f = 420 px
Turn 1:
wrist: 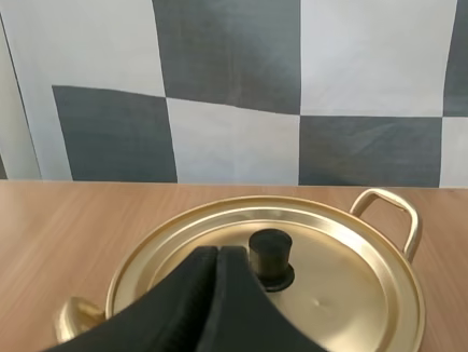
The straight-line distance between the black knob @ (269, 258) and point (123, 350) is 15.7 centimetres.
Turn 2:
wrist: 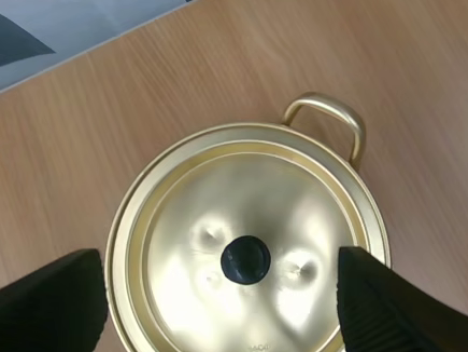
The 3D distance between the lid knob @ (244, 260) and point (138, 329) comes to 8.4 centimetres.
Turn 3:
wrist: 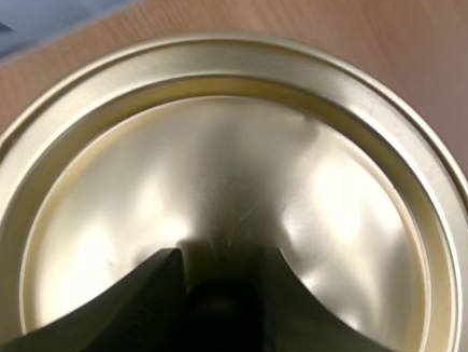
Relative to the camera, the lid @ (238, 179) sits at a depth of 14.9 centimetres.
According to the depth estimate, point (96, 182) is 15.3 centimetres from the camera.
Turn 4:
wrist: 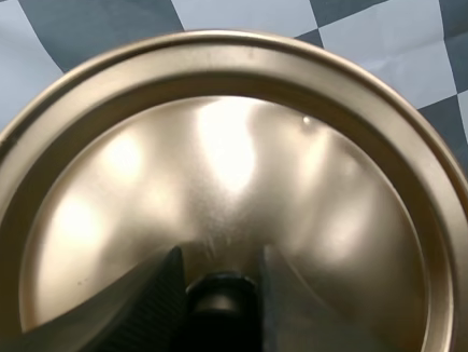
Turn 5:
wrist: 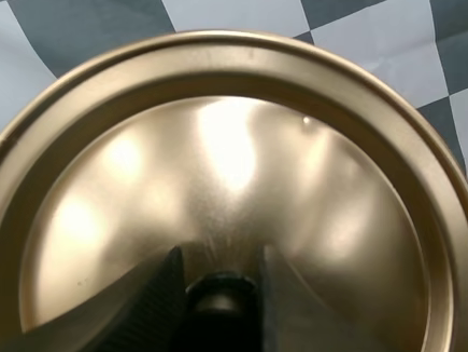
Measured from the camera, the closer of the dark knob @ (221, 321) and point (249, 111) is the dark knob @ (221, 321).
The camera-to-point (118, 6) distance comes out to 49.0 centimetres.
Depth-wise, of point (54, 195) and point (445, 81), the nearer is point (54, 195).
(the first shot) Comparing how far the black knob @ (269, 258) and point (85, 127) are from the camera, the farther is point (85, 127).
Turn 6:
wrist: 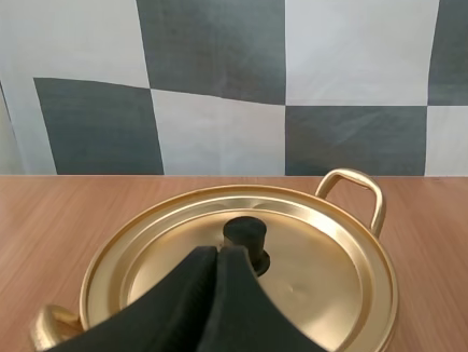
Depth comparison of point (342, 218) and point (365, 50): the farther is point (365, 50).
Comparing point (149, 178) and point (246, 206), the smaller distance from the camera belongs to point (246, 206).
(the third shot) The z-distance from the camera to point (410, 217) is 14.4 centimetres.
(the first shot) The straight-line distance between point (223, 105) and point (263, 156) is 7.3 centimetres.
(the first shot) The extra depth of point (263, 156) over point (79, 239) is 8.4 centimetres.
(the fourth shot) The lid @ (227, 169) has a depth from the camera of 14.7 centimetres.
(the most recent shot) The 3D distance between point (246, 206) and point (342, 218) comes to 6.8 centimetres.
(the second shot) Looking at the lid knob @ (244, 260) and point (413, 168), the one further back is point (413, 168).
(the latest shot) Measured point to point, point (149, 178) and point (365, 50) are 26.9 centimetres apart.
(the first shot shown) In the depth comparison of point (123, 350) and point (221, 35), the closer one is point (123, 350).
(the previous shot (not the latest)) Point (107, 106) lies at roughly 14.7 centimetres from the camera.
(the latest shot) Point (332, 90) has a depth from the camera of 43.4 centimetres.
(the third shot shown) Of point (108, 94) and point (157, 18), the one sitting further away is point (157, 18).
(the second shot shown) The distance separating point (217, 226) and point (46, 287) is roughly 17.4 centimetres.
